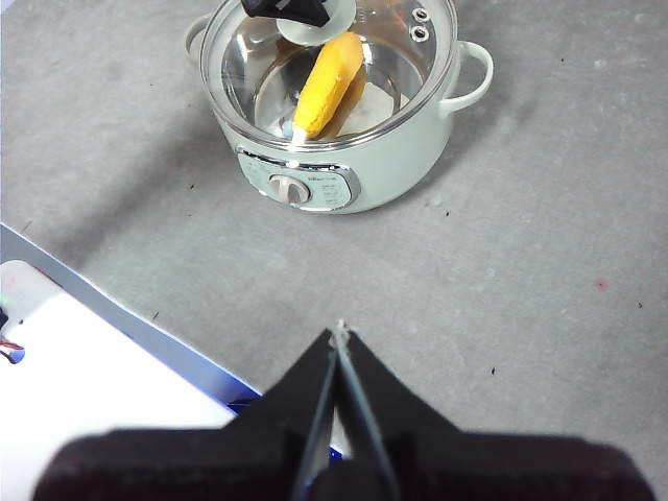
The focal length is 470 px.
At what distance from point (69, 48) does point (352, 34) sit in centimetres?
45.5

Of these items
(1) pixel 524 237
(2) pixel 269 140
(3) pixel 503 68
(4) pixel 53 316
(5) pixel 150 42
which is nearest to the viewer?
(2) pixel 269 140

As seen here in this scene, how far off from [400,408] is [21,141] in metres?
0.72

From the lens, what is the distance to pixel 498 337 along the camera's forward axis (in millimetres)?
445

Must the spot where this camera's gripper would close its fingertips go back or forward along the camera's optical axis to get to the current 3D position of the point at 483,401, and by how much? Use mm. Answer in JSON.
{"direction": "forward", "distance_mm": 302}

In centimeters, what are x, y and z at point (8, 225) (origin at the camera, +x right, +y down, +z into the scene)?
(-40.7, -2.8, 57.7)

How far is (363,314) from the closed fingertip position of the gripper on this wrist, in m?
0.35

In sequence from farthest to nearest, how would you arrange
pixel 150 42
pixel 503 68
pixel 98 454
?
pixel 150 42, pixel 503 68, pixel 98 454

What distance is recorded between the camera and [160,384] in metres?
0.48

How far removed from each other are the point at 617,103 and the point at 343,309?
1.231ft

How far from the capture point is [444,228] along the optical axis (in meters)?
0.50

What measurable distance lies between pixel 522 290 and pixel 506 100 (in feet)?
0.75

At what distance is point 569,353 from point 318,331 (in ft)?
0.77

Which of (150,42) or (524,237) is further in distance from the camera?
(150,42)

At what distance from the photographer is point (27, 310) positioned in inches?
20.77

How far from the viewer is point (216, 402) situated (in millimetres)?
462

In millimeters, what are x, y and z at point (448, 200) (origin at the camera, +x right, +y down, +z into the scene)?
(114, -52, 506)

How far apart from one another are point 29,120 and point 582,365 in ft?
2.40

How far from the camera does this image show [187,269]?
0.52 m

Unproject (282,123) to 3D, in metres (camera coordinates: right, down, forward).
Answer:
(-0.068, -0.143, 0.536)

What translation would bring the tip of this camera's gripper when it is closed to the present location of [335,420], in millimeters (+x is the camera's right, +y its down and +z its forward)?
(-3, 16, 3)

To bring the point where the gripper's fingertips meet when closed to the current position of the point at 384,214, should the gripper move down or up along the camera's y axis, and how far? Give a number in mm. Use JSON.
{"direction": "up", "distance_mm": 67}

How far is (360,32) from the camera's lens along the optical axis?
50.1cm

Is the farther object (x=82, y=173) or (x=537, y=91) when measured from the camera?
(x=82, y=173)

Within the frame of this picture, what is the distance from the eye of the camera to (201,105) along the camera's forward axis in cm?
60.7

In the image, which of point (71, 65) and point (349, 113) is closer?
point (349, 113)

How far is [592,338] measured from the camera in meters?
0.43
